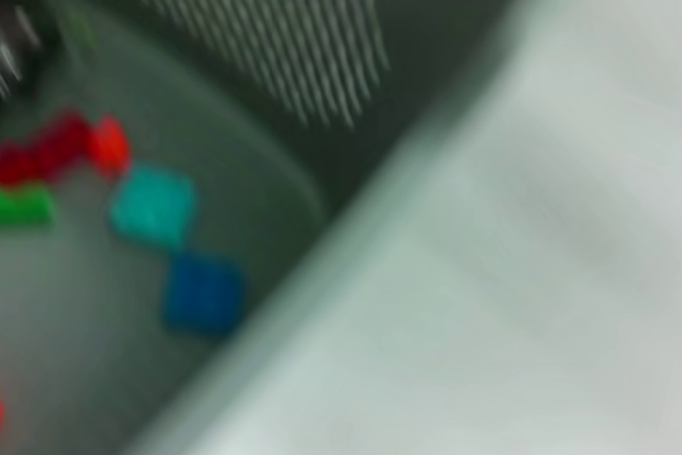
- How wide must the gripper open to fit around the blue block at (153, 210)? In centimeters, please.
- I'd estimate 3.6 centimeters.
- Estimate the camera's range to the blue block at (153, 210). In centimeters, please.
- Its depth is about 36.1 centimeters.
